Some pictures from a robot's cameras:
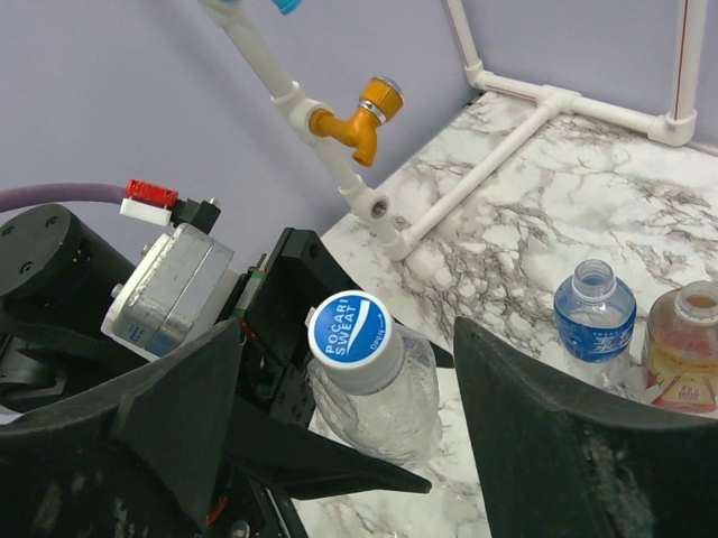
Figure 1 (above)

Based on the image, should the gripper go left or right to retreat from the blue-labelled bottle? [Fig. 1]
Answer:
Left.
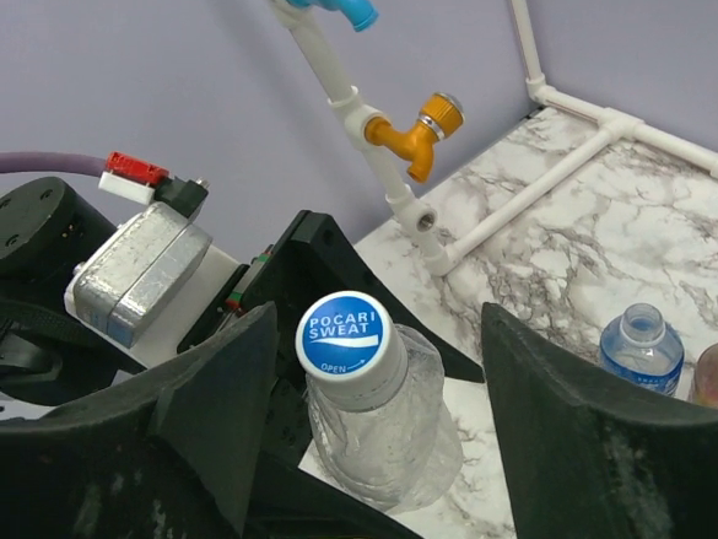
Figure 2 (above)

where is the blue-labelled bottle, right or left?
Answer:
Right.
